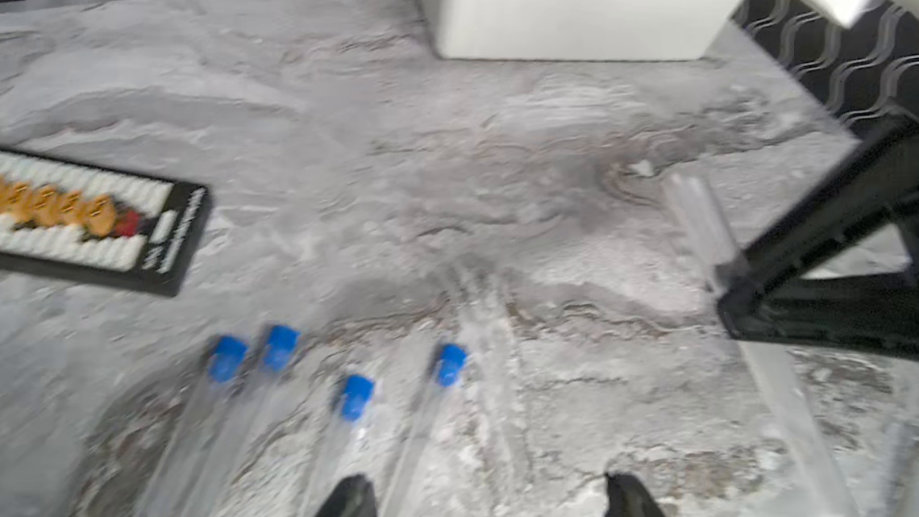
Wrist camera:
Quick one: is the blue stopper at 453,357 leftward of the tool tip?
yes
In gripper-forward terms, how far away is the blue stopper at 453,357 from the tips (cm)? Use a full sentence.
The forward distance from the fingertips along the tool axis to the blue stopper at 453,357 is 19.1 cm.
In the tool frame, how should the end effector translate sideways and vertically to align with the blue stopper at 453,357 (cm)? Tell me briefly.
You'd move 2.5 cm left and 13.7 cm down.
